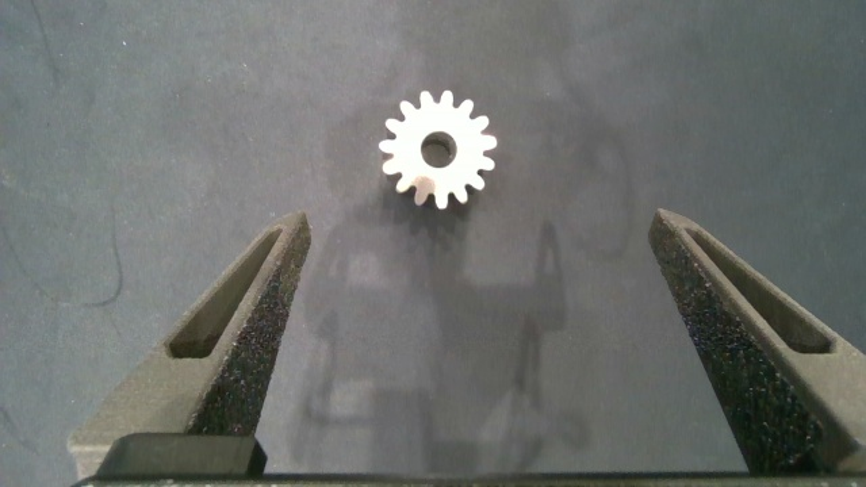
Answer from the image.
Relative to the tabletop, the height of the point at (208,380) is 0.15 m.
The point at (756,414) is 0.15 m above the tabletop.
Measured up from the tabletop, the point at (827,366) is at 0.15 m.
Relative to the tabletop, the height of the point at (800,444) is 0.16 m.
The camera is 0.22 m above the tabletop.
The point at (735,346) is 0.14 m above the tabletop.
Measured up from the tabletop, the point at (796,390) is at 0.16 m.
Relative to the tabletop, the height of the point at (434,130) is 0.03 m.
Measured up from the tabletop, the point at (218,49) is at 0.00 m.
